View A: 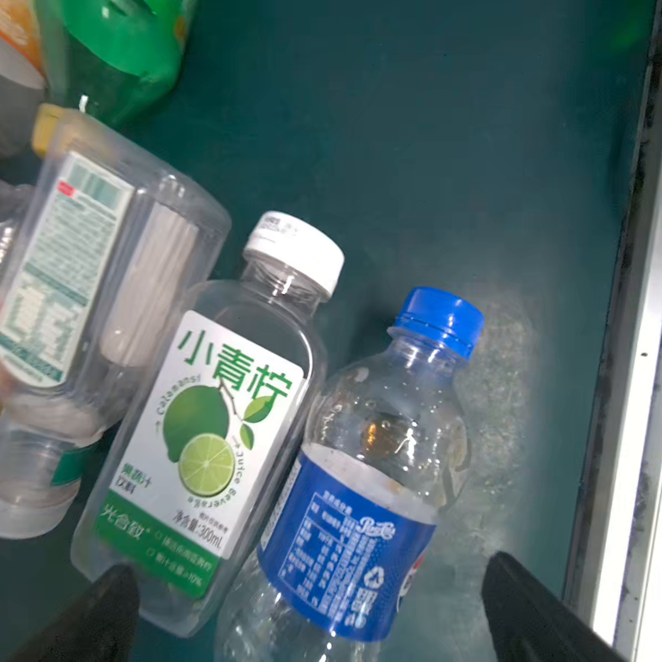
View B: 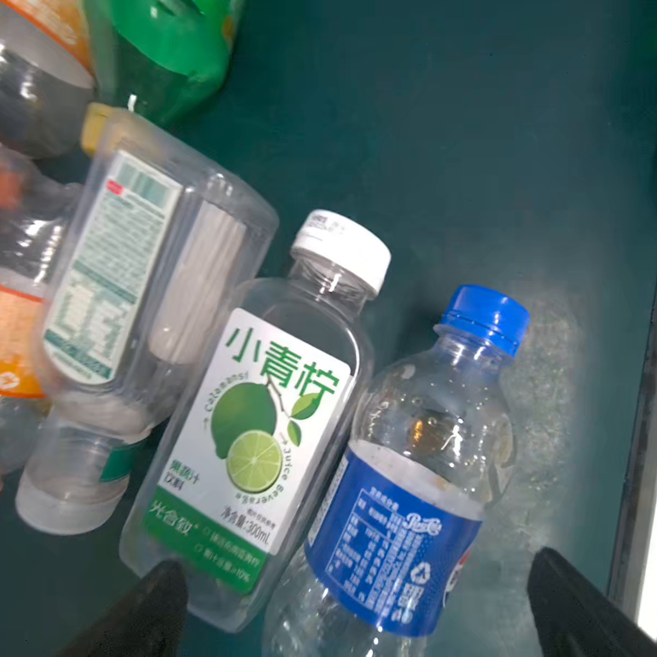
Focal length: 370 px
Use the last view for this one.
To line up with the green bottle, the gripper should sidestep left.
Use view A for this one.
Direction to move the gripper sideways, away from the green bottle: right.
